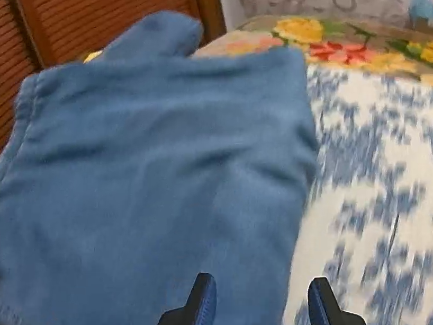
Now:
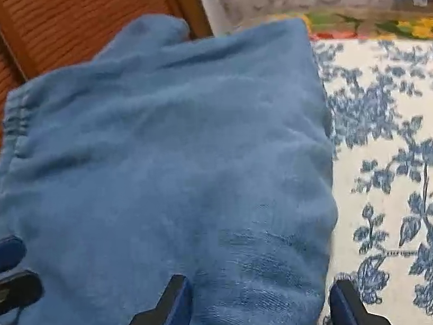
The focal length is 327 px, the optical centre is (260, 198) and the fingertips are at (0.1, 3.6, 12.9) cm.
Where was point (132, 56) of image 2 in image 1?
[144, 62]
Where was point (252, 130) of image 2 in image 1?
[244, 151]
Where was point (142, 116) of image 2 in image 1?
[146, 121]
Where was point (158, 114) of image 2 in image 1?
[161, 121]
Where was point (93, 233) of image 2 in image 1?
[92, 222]
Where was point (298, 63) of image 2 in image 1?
[295, 96]
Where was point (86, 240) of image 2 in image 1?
[85, 228]
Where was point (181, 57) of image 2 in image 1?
[189, 70]
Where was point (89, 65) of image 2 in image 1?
[103, 62]
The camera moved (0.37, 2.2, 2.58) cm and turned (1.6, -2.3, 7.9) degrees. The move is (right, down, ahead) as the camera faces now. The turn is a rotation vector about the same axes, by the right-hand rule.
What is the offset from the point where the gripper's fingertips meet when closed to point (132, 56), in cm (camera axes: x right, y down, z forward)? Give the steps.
In image 1: (144, 62)
Lens distortion: too large to triangulate
Depth by eye ~ 24.6 cm
Right of the camera ~ -11.0 cm
Down from the camera ~ -12.1 cm
Offset = (right, down, depth) - fingertips = (-11.0, -12.1, 24.6) - (0.1, 3.6, 12.9) = (-11.1, -15.7, 11.7) cm
Between the fingers? no
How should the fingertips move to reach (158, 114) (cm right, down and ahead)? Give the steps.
In image 1: (161, 121)
Lens distortion: too large to triangulate
Depth by eye ~ 19.6 cm
Right of the camera ~ -6.5 cm
Down from the camera ~ -5.4 cm
Offset = (right, down, depth) - fingertips = (-6.5, -5.4, 19.6) - (0.1, 3.6, 12.9) = (-6.6, -9.0, 6.7) cm
Between the fingers? no
